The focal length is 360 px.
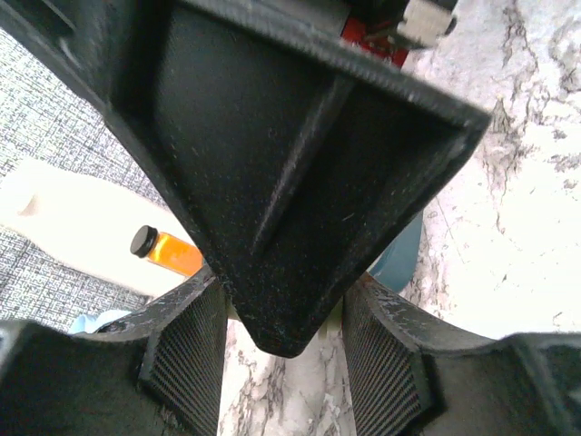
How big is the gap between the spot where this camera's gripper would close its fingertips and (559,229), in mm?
219

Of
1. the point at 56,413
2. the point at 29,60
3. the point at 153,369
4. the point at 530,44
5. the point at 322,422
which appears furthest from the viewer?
the point at 29,60

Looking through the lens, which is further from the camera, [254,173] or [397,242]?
[397,242]

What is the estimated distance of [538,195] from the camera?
0.873 feet

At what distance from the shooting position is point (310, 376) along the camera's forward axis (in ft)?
1.068

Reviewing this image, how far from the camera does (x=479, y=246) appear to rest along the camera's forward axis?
278mm

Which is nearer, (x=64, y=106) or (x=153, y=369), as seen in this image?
(x=153, y=369)

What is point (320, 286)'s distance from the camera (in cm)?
8.7

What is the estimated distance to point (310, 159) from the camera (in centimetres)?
6.9

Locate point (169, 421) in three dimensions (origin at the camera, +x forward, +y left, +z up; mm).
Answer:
(77, 26, -44)

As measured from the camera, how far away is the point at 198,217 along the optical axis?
79 mm

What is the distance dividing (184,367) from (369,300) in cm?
4.9

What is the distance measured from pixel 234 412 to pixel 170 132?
0.367 m

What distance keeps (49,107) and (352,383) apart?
0.638m

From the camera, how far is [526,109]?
0.994 feet

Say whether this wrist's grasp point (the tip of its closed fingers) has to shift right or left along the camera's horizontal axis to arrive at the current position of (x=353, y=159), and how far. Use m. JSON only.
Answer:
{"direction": "right", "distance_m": 0.019}

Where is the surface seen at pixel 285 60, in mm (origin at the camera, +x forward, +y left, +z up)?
(62, 1, 28)

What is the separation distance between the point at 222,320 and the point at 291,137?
7.6 centimetres

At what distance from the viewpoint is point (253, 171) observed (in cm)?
7.4

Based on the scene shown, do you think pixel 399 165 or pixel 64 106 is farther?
pixel 64 106

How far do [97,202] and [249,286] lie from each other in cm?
44.4

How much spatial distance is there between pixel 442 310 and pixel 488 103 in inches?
7.88

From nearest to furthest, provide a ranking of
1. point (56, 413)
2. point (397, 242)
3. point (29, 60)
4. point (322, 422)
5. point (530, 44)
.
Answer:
point (56, 413) → point (397, 242) → point (322, 422) → point (530, 44) → point (29, 60)

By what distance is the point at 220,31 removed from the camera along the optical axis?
6.0cm

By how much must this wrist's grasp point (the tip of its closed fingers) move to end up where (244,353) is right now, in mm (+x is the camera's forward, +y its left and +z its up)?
(243, 44, -131)

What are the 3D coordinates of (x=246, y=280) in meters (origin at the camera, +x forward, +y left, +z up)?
(0.089, 0.011, -0.015)

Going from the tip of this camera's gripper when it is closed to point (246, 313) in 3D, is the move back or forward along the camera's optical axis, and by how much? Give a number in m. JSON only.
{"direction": "back", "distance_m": 0.054}
